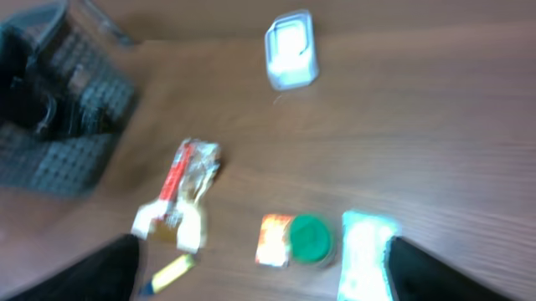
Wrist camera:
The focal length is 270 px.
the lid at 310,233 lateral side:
right
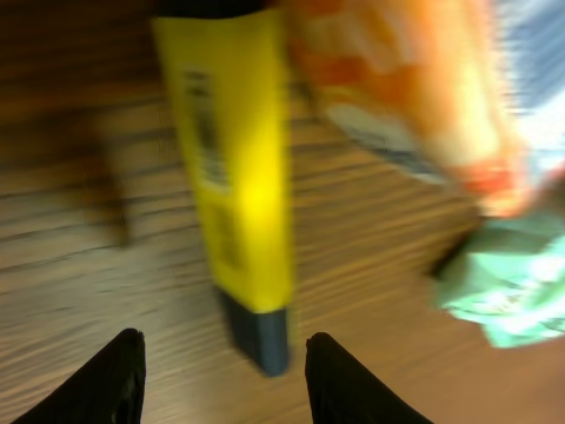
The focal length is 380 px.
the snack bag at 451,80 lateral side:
right
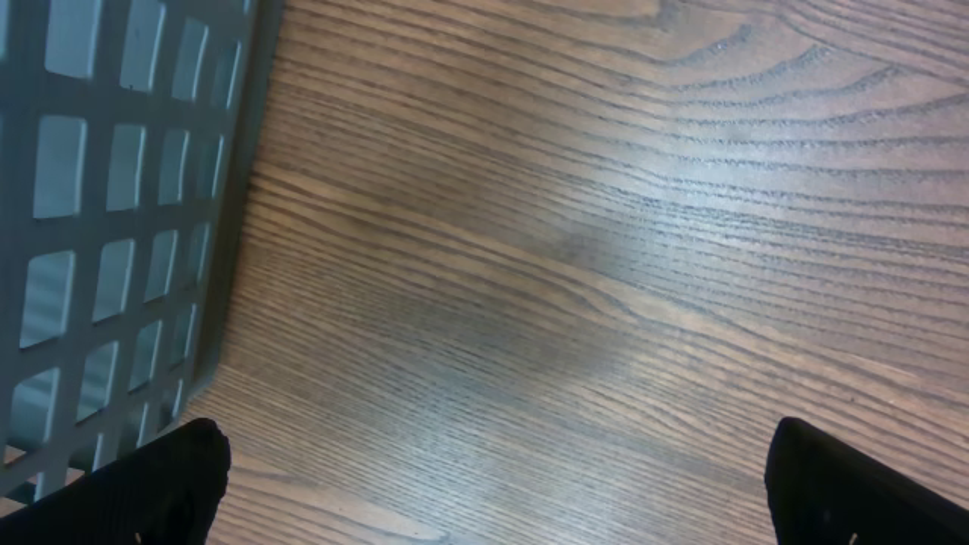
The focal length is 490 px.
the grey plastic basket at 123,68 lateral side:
left
